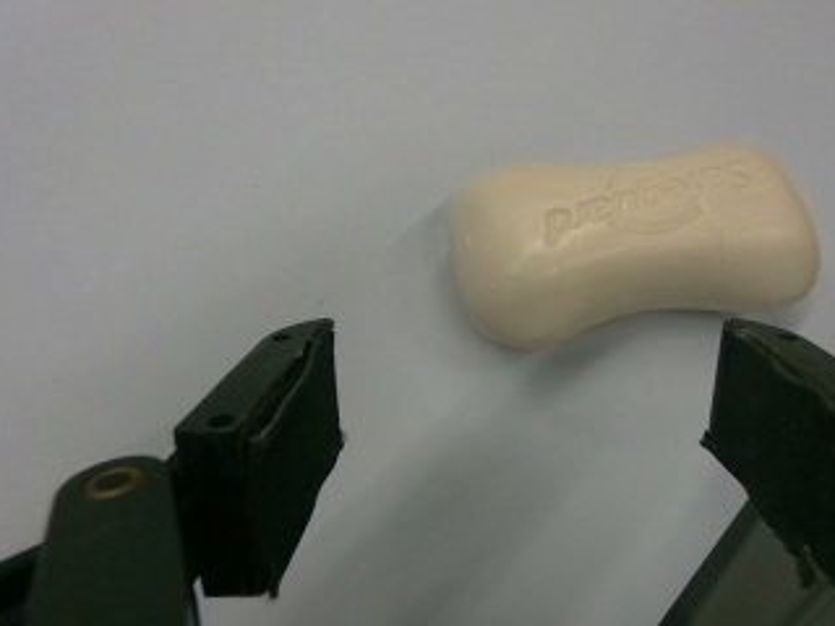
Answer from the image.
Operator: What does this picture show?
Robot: It shows a cream bar of soap on a pale grey-white surface, with the open dark fingers of a gripper in front of it.
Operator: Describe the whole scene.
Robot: A cream bar of soap with curved sides and a brand name pressed into it lies on a plain, pale surface. Two dark gripper fingers reach in from the lower left and lower right, with open space between them. Soft shadows fall across the surface.
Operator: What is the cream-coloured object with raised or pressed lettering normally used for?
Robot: It is normally used for washing hands or the body.
Operator: Estimate the distance between the camera and the soap bar located at (x=632, y=241). Answer in inches.
Robot: It's roughly 5.5 inches from the lens.
Operator: How long is the soap bar located at (x=632, y=241) please (inches)?
Robot: Somewhere around 3.7 inches.
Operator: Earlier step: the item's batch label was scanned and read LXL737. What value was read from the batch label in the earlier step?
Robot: The batch label read LXL737.
